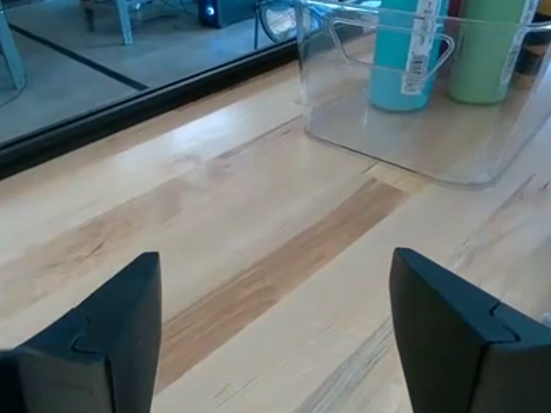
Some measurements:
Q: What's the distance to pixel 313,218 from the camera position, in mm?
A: 283 millimetres.
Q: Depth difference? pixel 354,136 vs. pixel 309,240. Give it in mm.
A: 72 millimetres.
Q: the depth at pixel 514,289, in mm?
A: 237 millimetres.
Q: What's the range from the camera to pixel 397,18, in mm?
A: 261 millimetres.
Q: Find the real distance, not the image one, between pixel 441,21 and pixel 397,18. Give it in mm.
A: 25 millimetres.
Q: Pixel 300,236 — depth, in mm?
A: 269 millimetres.
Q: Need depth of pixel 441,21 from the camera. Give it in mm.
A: 247 millimetres.
